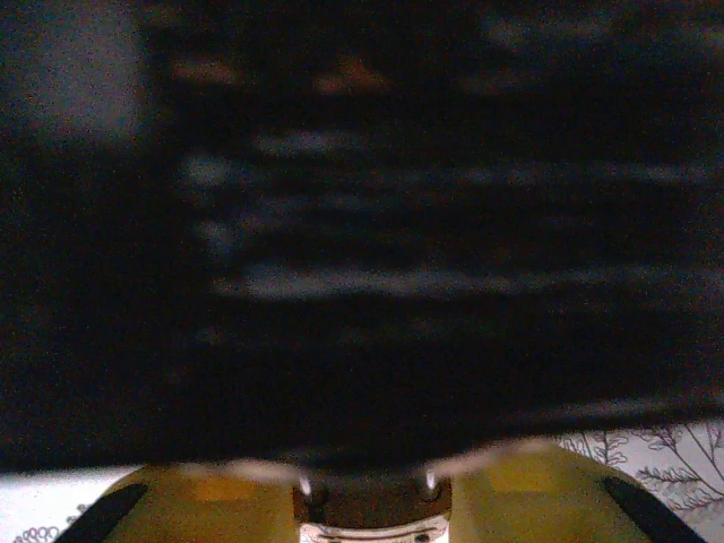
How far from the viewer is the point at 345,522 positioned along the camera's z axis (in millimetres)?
69

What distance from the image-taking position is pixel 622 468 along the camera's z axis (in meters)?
0.111

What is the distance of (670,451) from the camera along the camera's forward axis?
11.2 cm

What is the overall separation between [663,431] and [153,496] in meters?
0.118

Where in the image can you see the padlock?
[364,514]

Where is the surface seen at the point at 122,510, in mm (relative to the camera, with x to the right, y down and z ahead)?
(-33, 32, 59)

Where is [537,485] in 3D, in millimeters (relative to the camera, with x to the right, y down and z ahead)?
(25, 31, 63)

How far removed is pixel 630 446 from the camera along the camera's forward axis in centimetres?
11.1

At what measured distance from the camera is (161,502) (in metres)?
0.060

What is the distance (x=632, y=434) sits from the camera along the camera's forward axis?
11.1 cm

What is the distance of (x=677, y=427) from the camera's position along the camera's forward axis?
111 mm

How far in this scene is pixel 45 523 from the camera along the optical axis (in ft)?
0.321
